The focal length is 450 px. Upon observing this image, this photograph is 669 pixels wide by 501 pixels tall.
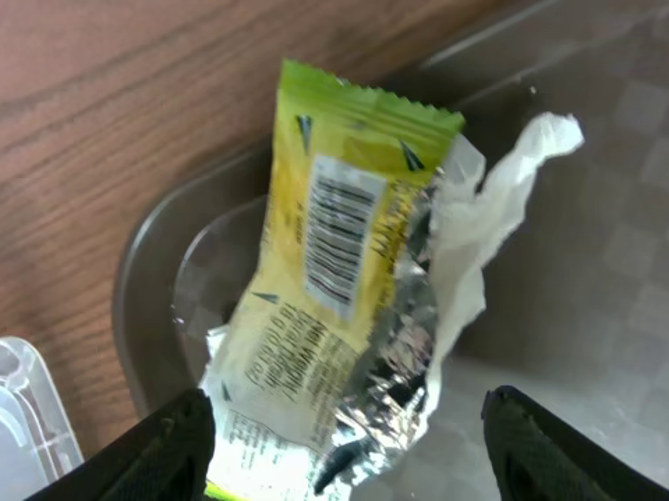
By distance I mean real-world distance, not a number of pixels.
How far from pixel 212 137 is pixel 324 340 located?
0.096 meters

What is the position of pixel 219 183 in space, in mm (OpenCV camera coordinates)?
(-38, -22, 150)

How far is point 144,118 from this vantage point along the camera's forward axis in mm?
173

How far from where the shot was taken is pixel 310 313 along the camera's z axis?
10.5cm

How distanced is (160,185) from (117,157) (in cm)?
2.3

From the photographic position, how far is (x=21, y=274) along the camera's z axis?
0.623 feet

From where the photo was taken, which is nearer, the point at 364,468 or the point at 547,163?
the point at 364,468

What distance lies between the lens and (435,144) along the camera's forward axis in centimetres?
8.7

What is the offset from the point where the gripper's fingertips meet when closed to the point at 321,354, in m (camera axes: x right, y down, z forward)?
(-0.004, -0.010, 0.009)

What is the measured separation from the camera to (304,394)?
0.106 meters

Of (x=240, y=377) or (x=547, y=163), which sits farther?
(x=547, y=163)

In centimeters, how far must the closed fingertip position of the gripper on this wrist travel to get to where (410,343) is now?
2.1

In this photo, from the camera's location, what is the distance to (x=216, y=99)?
6.44 inches

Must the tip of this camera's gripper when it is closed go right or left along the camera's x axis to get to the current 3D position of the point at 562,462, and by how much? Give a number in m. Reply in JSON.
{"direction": "right", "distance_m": 0.032}

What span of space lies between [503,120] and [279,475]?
117 mm

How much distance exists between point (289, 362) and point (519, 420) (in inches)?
2.02

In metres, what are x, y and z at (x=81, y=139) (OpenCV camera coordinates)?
(-0.101, -0.044, 0.181)

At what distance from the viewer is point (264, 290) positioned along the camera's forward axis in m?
0.110

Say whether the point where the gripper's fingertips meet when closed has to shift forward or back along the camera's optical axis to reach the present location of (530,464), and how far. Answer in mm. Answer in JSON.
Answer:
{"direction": "back", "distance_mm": 20}

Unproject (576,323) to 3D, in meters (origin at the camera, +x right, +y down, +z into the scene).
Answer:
(0.070, 0.021, 0.128)

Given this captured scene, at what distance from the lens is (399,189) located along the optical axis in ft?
0.293

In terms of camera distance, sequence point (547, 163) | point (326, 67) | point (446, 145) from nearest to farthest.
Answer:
point (446, 145)
point (547, 163)
point (326, 67)

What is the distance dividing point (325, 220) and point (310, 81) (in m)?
0.030

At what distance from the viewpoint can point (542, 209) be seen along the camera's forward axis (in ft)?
0.430

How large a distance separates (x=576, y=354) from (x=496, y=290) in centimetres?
2.8

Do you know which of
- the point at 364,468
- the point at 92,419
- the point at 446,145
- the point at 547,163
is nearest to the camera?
the point at 446,145

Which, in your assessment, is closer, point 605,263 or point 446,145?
point 446,145
